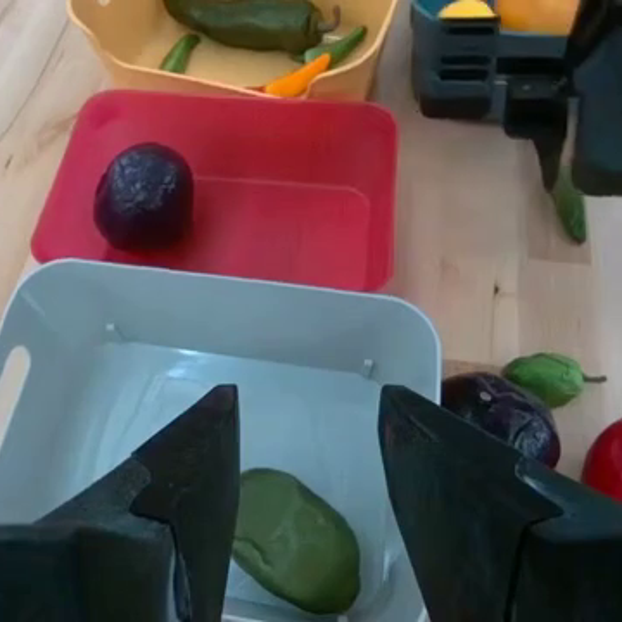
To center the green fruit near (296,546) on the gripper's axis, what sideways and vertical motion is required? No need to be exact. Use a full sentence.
The alignment correction needed for the green fruit near (296,546) in gripper coordinates is 0.01 m right and 0.11 m down.

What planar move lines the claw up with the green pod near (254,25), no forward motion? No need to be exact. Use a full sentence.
Relative to where the gripper currently aims, the green pod near (254,25) lies 0.01 m left and 0.12 m up.

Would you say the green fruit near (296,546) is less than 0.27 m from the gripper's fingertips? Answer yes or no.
yes

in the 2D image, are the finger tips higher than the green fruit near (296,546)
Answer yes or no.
Yes.

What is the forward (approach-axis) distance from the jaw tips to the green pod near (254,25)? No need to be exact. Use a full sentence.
Along the gripper's pointing direction, the green pod near (254,25) lies ahead of the fingertips by 0.36 m.

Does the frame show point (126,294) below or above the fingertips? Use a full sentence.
In the frame, point (126,294) is above the fingertips.

